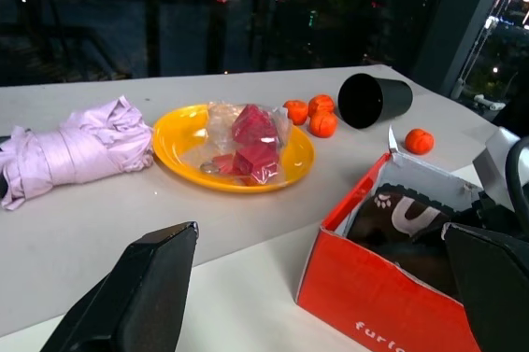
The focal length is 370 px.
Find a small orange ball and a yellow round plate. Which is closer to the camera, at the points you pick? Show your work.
Small orange ball: pixel (419, 142), depth ≈ 54.7 cm
Yellow round plate: pixel (180, 130), depth ≈ 45.1 cm
Depths: 45.1 < 54.7
Answer: yellow round plate
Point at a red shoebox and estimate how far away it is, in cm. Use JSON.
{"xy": [352, 288], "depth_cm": 25.4}
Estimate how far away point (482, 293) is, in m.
0.085
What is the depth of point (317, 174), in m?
0.458
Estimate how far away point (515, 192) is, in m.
0.192
